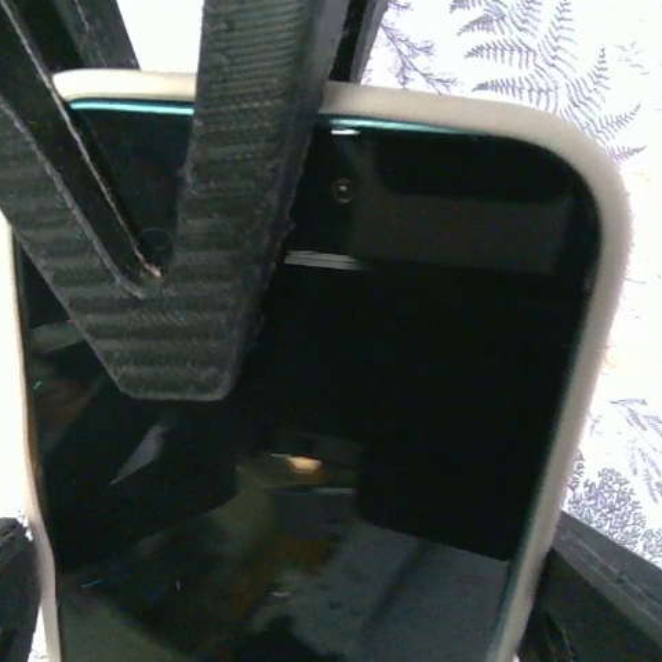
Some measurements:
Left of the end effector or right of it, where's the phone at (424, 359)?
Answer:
Right.
